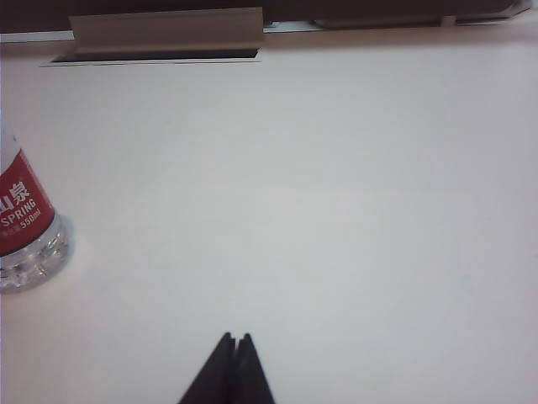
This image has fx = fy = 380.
1. My fingers vs the bottle seen at (34,237): how far apart, left to right? Roughly is fine. Answer in a sentence.
The left/right gap between the gripper fingers and the bottle seen at (34,237) measures 15 cm left.
2. How far should I advance the hand so its fingertips are level with the bottle seen at (34,237)? Roughly is fine. Answer in a sentence.
Looking down the gripper's axis, the fingertips are behind the bottle seen at (34,237) by 14 cm.
